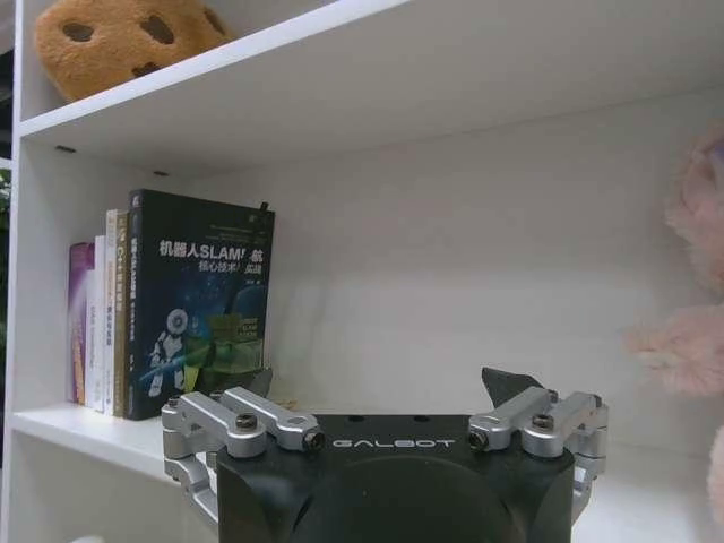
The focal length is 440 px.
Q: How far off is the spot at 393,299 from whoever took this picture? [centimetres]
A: 53.5 centimetres from the camera.
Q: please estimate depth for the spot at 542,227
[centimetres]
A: Depth: 45.1 centimetres.
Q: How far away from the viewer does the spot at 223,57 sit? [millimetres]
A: Around 354 millimetres.
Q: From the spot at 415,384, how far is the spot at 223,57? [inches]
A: Estimated: 15.2 inches.
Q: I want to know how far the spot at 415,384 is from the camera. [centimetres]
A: Its depth is about 51.9 centimetres.
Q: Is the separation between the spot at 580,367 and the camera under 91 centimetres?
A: Yes
